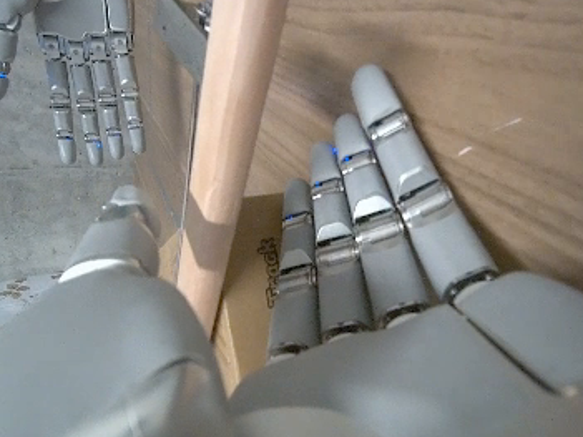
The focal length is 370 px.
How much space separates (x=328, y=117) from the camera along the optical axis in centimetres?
20.0

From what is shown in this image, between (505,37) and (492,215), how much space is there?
5.1 centimetres

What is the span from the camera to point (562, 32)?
0.337ft

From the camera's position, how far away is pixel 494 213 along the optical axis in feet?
0.40

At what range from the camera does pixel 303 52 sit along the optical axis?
21.6 centimetres

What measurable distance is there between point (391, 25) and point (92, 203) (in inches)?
35.57

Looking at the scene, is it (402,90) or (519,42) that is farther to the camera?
(402,90)

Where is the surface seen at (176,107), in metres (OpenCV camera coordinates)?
(-0.145, -0.129, 0.482)

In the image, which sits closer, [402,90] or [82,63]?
[402,90]

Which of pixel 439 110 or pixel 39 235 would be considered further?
pixel 39 235

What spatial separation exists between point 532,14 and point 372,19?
71mm

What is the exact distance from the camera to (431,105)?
0.14 meters

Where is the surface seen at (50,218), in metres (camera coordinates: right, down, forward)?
(-0.556, 0.002, 0.866)

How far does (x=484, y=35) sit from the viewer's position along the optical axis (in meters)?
0.12

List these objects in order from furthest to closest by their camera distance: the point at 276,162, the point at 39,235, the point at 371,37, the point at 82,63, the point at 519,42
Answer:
the point at 39,235 → the point at 82,63 → the point at 276,162 → the point at 371,37 → the point at 519,42

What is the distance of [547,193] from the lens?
108mm

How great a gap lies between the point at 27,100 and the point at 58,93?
0.47 meters

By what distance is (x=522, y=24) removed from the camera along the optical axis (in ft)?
0.37

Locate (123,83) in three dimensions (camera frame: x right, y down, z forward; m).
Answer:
(-0.179, -0.131, 0.406)

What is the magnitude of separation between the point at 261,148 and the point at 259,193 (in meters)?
0.03

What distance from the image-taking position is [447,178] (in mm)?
137

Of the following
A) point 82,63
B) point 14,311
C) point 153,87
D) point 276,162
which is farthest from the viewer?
point 14,311
